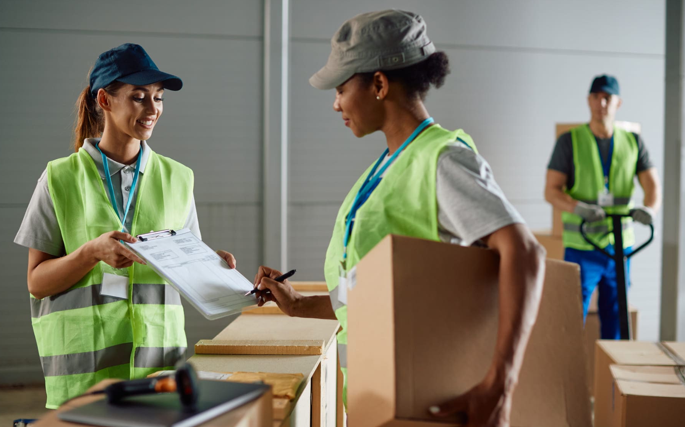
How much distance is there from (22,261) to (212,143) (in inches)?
59.2

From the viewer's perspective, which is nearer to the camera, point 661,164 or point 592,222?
point 592,222

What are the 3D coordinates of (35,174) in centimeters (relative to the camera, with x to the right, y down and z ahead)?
(-207, -26, 367)

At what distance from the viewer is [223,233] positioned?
13.1ft

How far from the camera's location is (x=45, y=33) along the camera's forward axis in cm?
361

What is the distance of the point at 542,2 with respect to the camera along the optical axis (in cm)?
432

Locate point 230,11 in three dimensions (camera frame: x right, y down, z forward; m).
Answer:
(-0.79, -1.43, 3.86)

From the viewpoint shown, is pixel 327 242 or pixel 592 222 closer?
pixel 592 222

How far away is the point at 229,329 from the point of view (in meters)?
2.09

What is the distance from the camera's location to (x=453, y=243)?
1014 mm

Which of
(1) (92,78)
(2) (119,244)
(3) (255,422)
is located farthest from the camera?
(1) (92,78)

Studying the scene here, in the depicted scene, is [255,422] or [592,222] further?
[592,222]

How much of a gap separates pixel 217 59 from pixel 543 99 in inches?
100

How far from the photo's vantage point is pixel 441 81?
1280 millimetres

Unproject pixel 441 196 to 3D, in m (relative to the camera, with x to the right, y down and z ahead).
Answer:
(0.19, -0.03, 1.06)

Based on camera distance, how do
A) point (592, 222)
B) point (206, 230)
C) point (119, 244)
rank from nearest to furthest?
point (119, 244) < point (592, 222) < point (206, 230)

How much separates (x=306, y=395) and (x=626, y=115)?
13.2 ft

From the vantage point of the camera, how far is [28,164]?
364 centimetres

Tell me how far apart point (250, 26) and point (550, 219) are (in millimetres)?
2794

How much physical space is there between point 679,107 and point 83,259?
395 cm

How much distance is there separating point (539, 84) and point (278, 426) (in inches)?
155

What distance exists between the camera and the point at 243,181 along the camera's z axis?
398cm

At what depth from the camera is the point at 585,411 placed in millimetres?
1070
